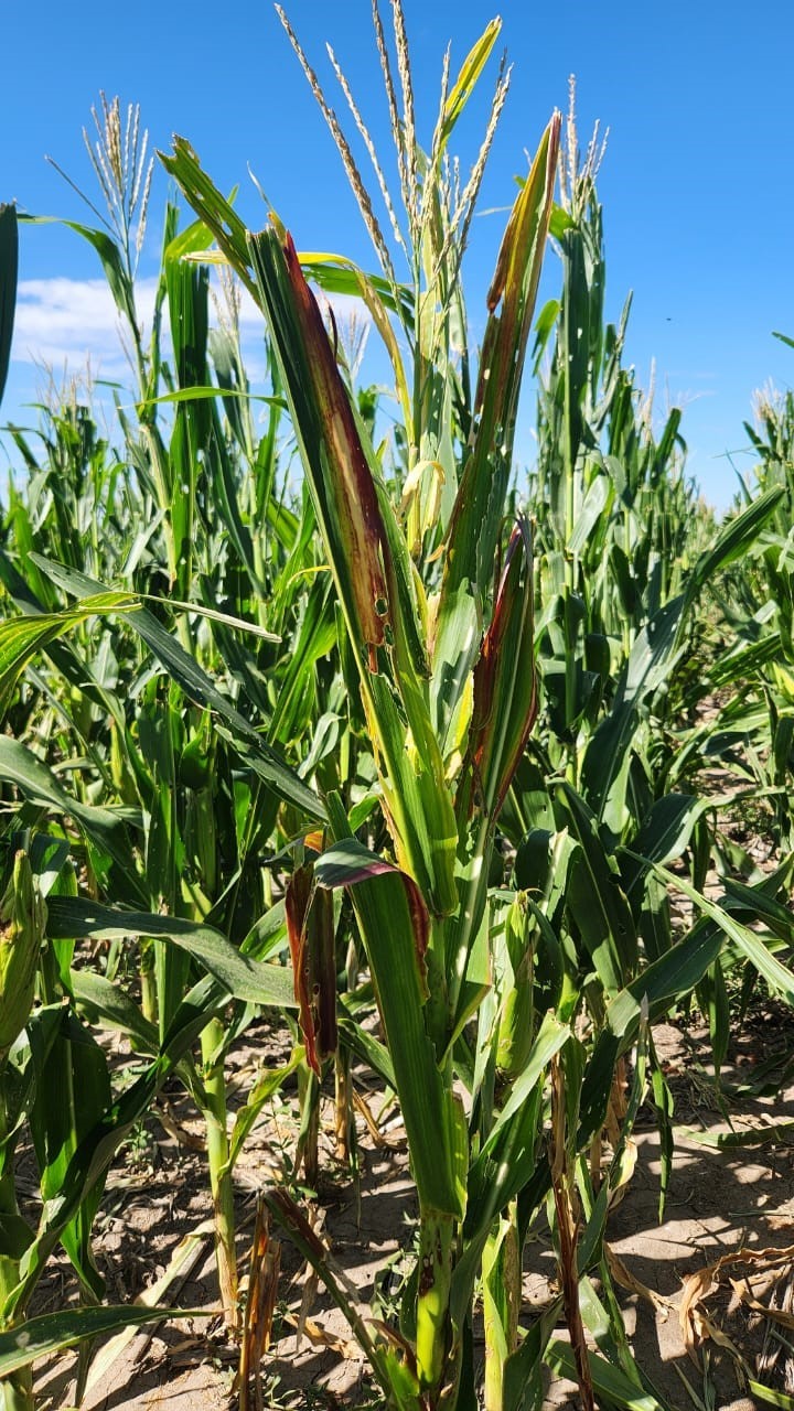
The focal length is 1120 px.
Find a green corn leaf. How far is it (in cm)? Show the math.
Position in the image: (492, 428)
Edge pixels: (441, 736), (556, 115)
Size in the image = sqrt((556 - 441)^2 + (736 - 115)^2) = 632 px
Physical size ≈ 80.5 cm
Distance = focal length * physical size / size in the image = 1120 * 80.5 / 632 = 142.7 cm
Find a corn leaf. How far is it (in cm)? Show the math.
Position in the image: (406, 1016)
Edge pixels: (352, 838), (457, 1217)
Size in the image = sqrt((457 - 352)^2 + (1217 - 838)^2) = 393 px
Physical size ≈ 50.7 cm
Distance = focal length * physical size / size in the image = 1120 * 50.7 / 393 = 144.5 cm
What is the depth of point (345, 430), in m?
1.339
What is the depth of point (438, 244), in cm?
143.6
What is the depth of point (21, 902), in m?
1.419
